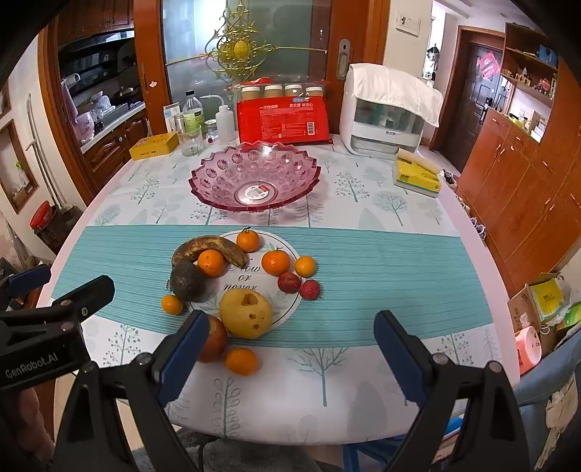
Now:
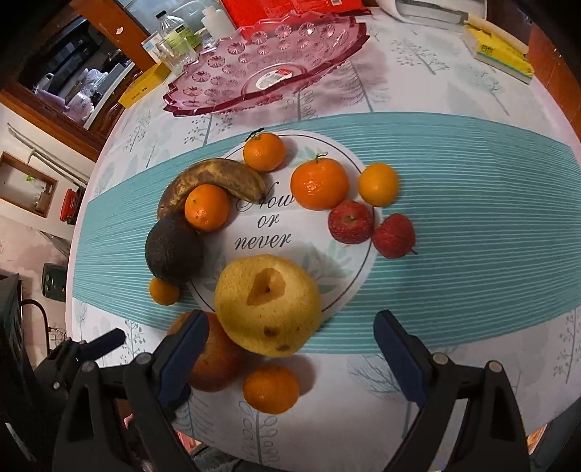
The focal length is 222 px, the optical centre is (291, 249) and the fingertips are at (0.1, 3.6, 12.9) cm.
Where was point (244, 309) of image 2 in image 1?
[239, 306]
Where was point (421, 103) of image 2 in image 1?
[341, 223]
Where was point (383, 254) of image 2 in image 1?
[304, 298]
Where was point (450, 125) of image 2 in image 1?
[356, 236]
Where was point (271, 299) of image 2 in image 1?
[251, 305]
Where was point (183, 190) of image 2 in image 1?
[196, 249]
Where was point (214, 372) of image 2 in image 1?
[212, 344]
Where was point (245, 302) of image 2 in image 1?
[240, 304]
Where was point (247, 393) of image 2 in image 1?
[228, 361]
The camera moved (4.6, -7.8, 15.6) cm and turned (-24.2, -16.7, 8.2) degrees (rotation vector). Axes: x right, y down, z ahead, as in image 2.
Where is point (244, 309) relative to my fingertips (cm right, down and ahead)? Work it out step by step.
Match in image 1: (239, 306)
Lens distortion: small
Without the rotation = (239, 306) rotated by (24.2, 16.7, -8.2) degrees = (307, 212)
Shift in y = 212 - 309 = -97 px
Pixels from centre = 212 - 249 = -37 px
Depth = (focal length * move down - pixels from centre * move ahead) / shift = (222 * (-7.8) - (-37) * 15.6) / (-97) = (-1731.6 - (-577.2)) / (-97) = -1154.4 / (-97) = 11.9 cm
Right of the camera = (x - centre x) * depth / focal length = (244 - 291) * 11.9 / 222 = -2.5 cm
Down from the camera = (y - centre y) * depth / focal length = (309 - 249) * 11.9 / 222 = 3.2 cm
From the fingertips = (right, down, depth) - fingertips = (-2.5, 3.2, 11.9) - (0.1, 3.6, 12.9) = (-2.6, -0.4, -1.0) cm
Is that point where the fingertips would close? maybe
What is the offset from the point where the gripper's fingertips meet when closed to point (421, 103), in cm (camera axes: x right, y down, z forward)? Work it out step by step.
Match in image 1: (341, 223)
Lens distortion: too large to triangulate
Depth by eye ≈ 18.0 cm
Right of the camera ≈ 14.8 cm
Down from the camera ≈ -16.7 cm
From the fingertips = (right, down, depth) - fingertips = (14.8, -16.7, 18.0) - (0.1, 3.6, 12.9) = (14.7, -20.3, 5.1) cm
Is that point where the fingertips would close? no
